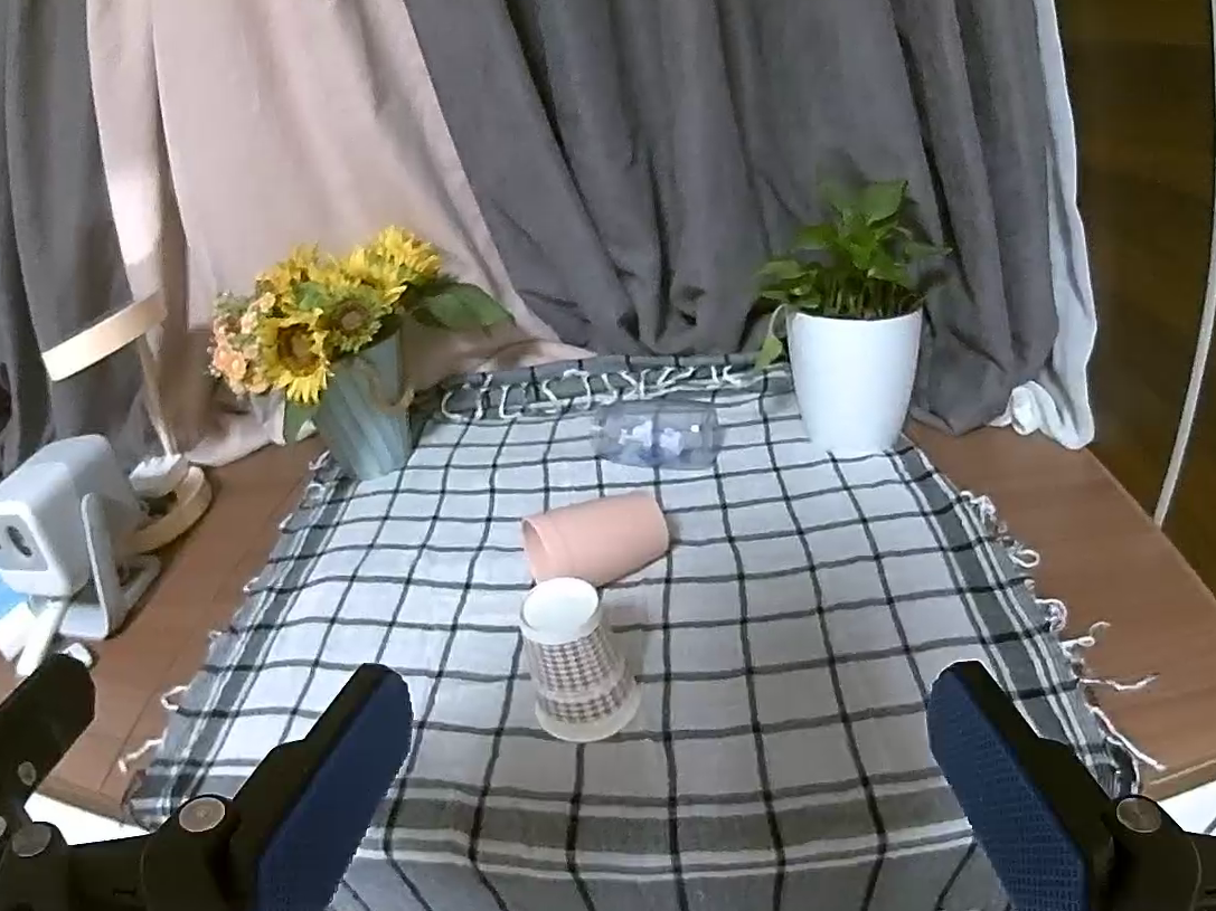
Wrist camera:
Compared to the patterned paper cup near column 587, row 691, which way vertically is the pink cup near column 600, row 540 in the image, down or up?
up
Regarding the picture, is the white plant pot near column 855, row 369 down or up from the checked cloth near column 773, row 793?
up
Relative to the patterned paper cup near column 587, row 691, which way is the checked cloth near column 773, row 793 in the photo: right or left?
right
